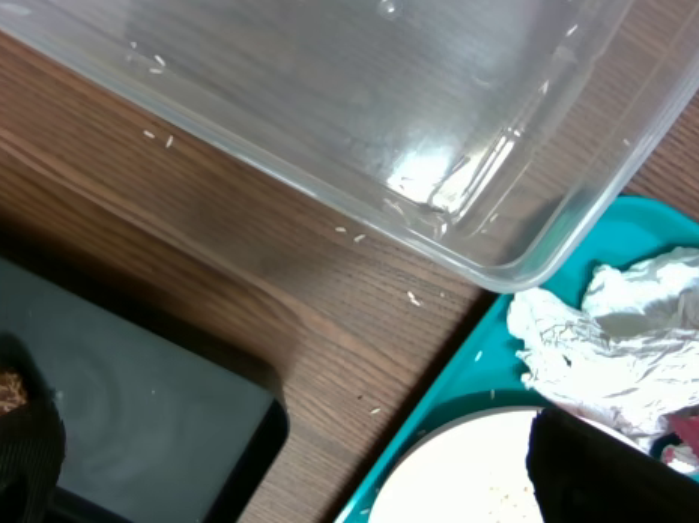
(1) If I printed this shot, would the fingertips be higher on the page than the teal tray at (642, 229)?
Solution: No.
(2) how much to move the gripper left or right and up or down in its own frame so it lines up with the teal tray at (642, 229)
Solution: Right: 189 millimeters / down: 32 millimeters.
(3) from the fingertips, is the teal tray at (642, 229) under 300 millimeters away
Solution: Yes.
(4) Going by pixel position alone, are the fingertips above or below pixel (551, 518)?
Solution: Above.
